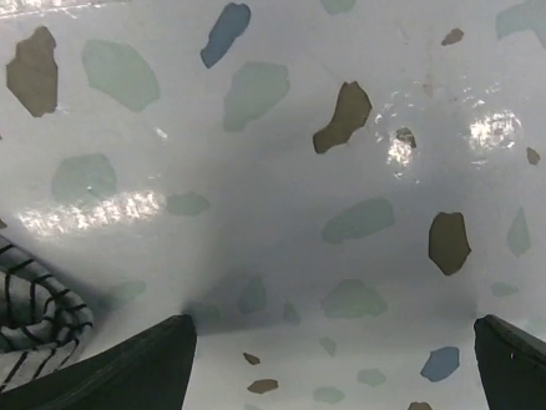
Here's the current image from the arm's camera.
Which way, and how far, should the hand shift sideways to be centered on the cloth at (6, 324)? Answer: Probably 0.090 m left.
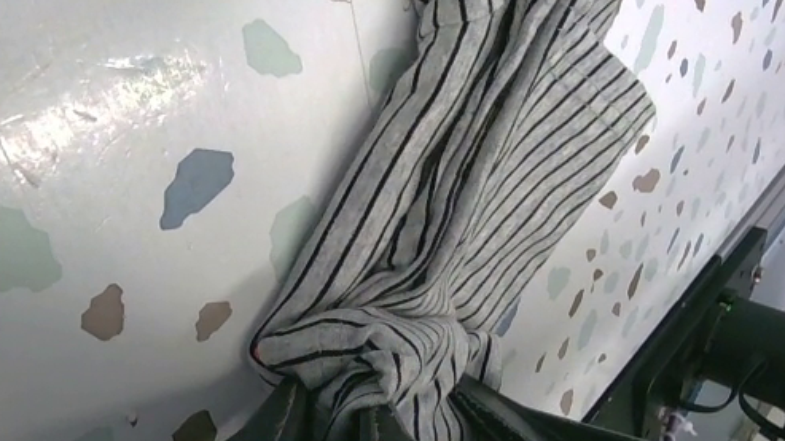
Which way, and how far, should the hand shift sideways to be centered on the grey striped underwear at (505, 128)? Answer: Probably 0.041 m right.
